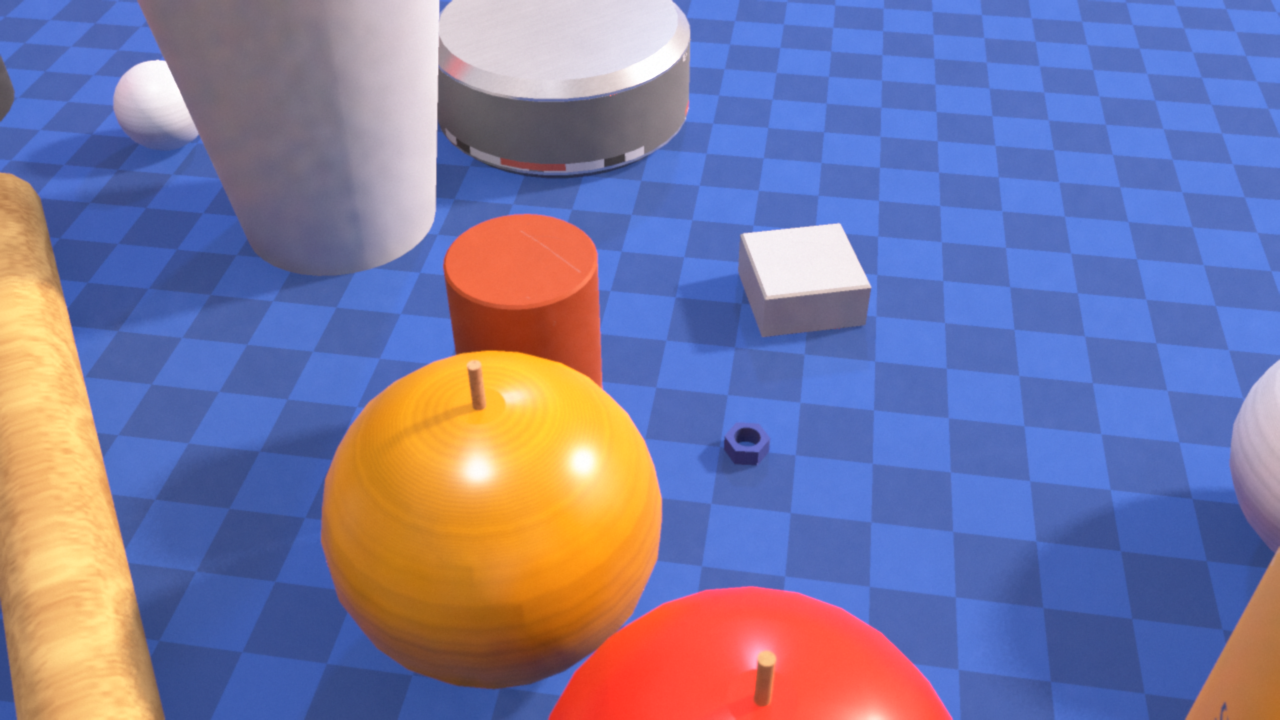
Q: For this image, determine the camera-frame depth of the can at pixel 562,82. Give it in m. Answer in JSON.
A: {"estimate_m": 0.365}
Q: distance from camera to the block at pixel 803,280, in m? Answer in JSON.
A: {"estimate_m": 0.326}
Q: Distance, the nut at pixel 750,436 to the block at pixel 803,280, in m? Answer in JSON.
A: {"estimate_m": 0.050}
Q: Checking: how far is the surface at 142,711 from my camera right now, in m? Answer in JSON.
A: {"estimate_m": 0.225}
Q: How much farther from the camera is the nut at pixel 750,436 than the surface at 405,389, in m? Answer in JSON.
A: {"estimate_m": 0.068}
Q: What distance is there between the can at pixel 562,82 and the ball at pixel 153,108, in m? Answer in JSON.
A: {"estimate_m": 0.130}
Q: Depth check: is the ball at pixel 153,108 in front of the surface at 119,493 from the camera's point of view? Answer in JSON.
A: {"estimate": false}
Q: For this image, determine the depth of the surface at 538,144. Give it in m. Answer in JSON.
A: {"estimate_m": 0.375}
